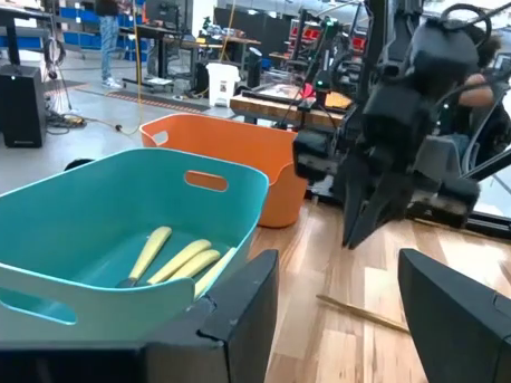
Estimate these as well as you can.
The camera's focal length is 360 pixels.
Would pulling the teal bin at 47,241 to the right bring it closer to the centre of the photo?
Yes
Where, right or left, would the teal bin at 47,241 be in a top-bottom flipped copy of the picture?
Left
